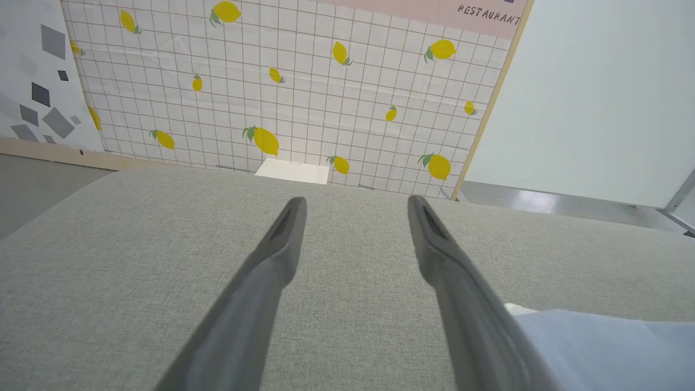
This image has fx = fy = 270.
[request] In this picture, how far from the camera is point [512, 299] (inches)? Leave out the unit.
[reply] 9.9
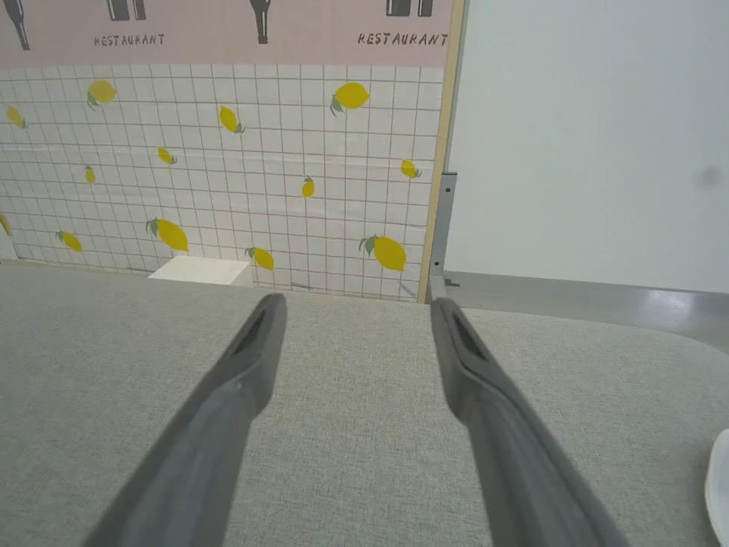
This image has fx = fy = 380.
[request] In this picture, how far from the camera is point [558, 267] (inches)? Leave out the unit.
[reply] 42.6
